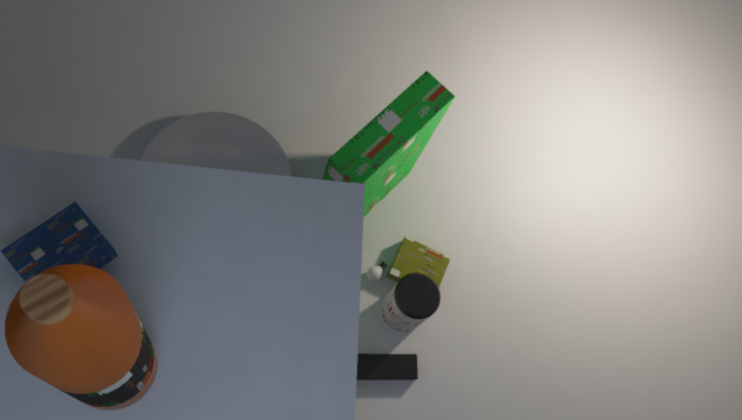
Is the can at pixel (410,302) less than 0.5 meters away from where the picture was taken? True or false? False
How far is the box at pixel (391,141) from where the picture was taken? Measured from the camera, the box at pixel (391,141) is 1.0 meters away.
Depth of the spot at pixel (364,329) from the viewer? The camera sees the spot at pixel (364,329) at a depth of 1.2 meters.
